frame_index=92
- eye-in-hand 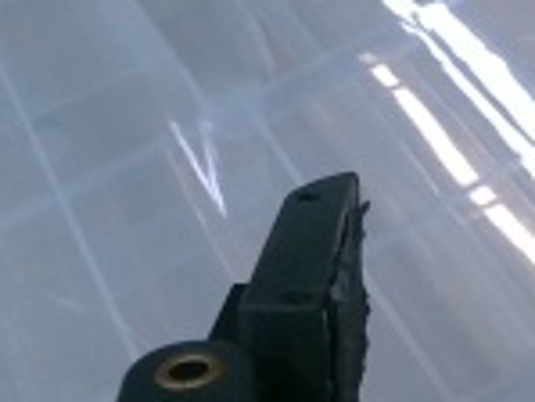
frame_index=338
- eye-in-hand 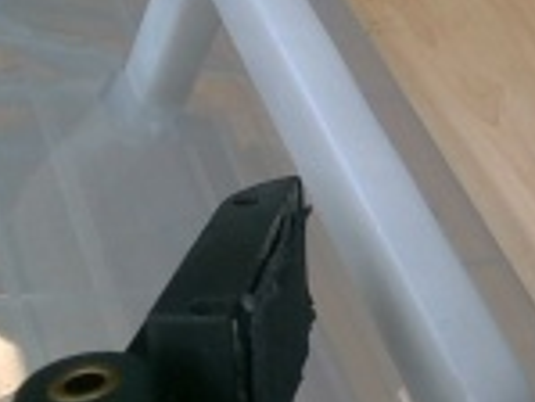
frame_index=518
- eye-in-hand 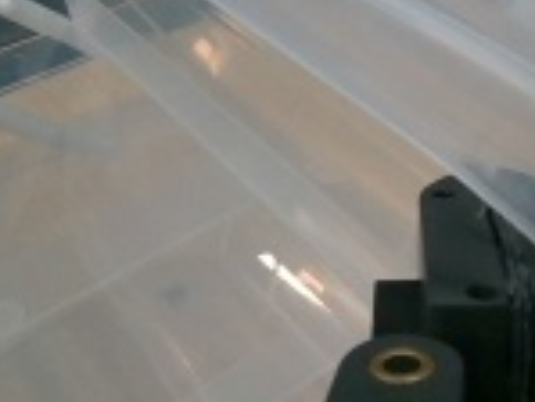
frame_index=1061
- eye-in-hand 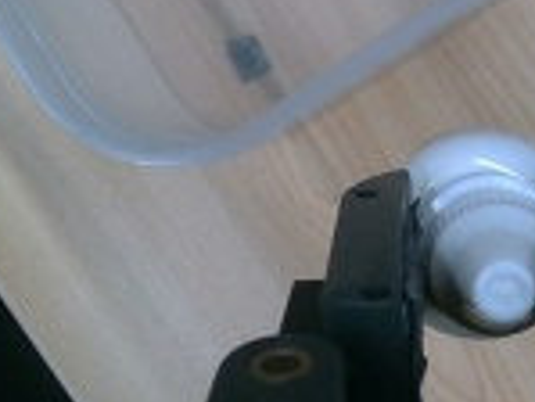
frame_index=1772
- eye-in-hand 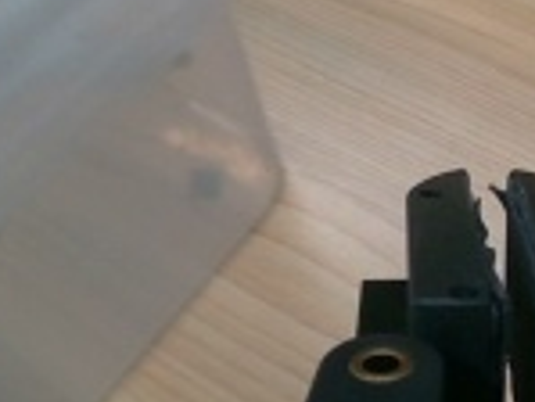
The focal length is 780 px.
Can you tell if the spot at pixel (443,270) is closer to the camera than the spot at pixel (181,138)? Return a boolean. True
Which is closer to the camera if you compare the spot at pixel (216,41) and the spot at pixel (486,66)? The spot at pixel (216,41).
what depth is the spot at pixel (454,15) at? 297 mm.
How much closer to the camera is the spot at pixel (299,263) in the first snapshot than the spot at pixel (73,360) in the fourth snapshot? 210 mm.
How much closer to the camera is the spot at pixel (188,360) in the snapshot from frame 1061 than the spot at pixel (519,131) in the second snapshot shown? 141 mm.
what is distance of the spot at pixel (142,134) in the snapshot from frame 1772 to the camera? 201 mm.
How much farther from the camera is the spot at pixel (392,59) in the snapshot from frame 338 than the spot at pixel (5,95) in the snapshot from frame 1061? 175 mm.
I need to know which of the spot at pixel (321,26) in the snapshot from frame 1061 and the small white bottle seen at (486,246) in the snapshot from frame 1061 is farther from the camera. The spot at pixel (321,26) in the snapshot from frame 1061.
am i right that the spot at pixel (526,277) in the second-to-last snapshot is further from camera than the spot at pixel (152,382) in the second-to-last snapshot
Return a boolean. False
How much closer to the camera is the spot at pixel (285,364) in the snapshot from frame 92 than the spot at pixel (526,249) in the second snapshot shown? 318 mm.
